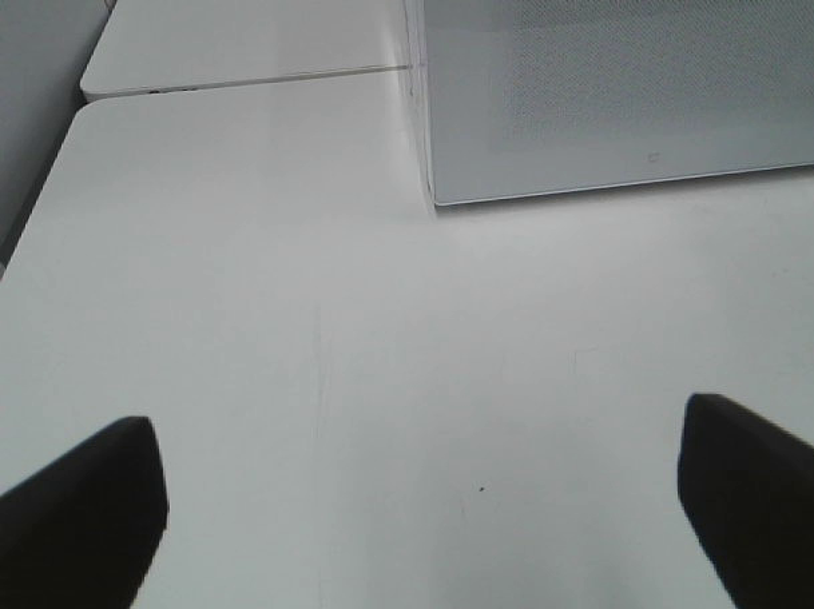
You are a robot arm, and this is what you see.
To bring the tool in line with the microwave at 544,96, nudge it right.
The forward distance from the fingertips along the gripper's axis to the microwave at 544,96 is 0.38 meters.
